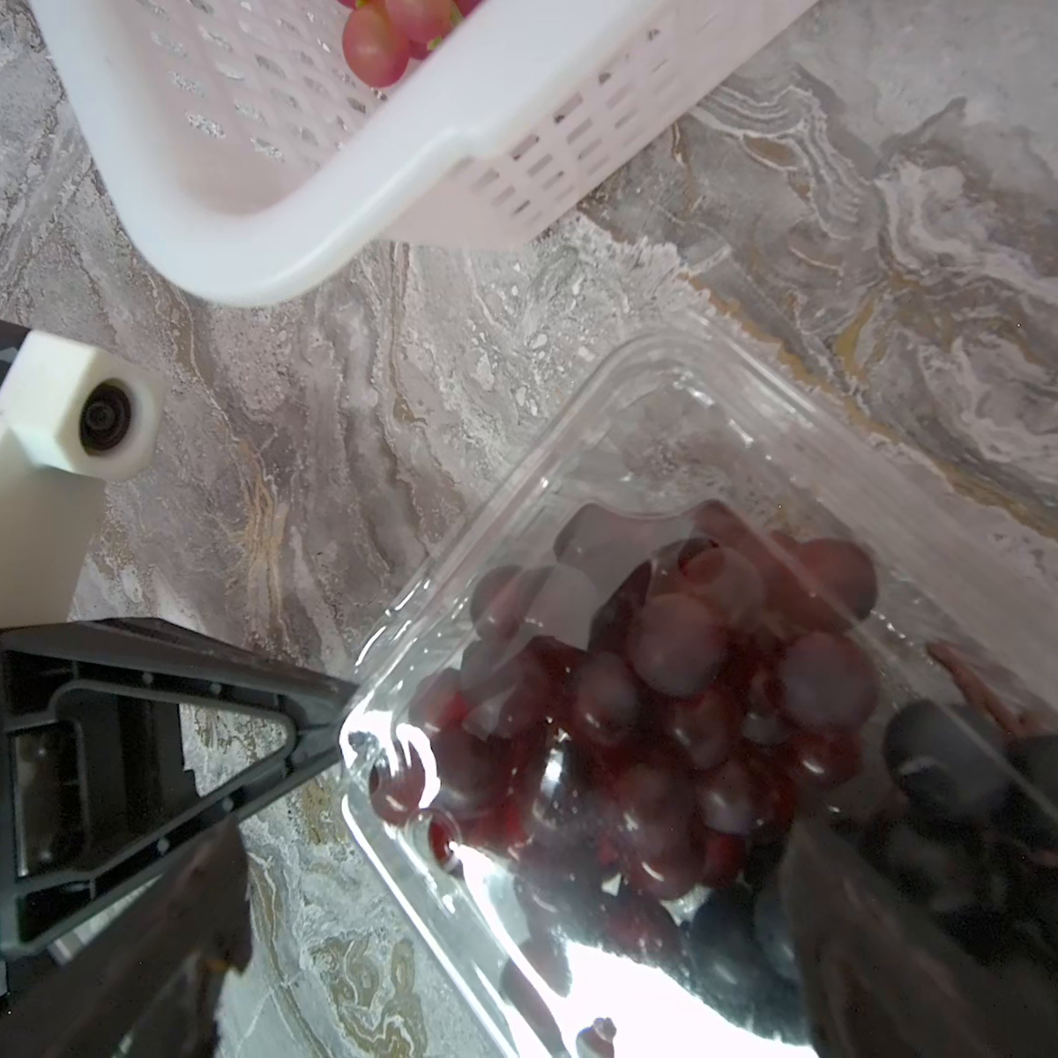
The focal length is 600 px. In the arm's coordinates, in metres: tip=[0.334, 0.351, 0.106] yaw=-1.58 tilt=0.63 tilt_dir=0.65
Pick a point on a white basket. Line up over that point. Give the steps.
White basket: pixel (219, 100)
Going straight down, the gripper lands at: (633, 705)
Error right in the image ≈ -0.068 m
Error up in the image ≈ 0.134 m
Image right, in the arm's axes = (cos(yaw), sin(yaw)) = (cos(-1.58), sin(-1.58)) = (-0.009, -1.000)
Image up, in the arm's axes = (-sin(yaw), cos(yaw)) = (1.000, -0.009)
Move = error right × image right + error up × image up = -0.068 × (-0.009, -1.000) + 0.134 × (1.000, -0.009) = (0.135, 0.067) m
New position = tip + move = (0.334, 0.351) + (0.135, 0.067) = (0.469, 0.418) m
Distance to move = √(0.135² + 0.067²) = 0.151 m
Lined up to begin with (within 0.02 m)? 0.151 ≥ 0.02, so no
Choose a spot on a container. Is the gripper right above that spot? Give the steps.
Container: pixel (949, 945)
Going straight down, the gripper lands at: (633, 705)
Error right in the image ≈ 0.058 m
Error up in the image ≈ 0.004 m
Image right, in the arm's axes = (cos(yaw), sin(yaw)) = (cos(-1.58), sin(-1.58)) = (-0.009, -1.000)
Image up, in the arm's axes = (-sin(yaw), cos(yaw)) = (1.000, -0.009)
Move = error right × image right + error up × image up = 0.058 × (-0.009, -1.000) + 0.004 × (1.000, -0.009) = (0.003, -0.058) m
New position = tip + move = (0.334, 0.351) + (0.003, -0.058) = (0.337, 0.293) m
Distance to move = √(0.003² + (-0.058)²) = 0.058 m
Lined up (within 0.02 m)? 0.058 ≥ 0.02, so no
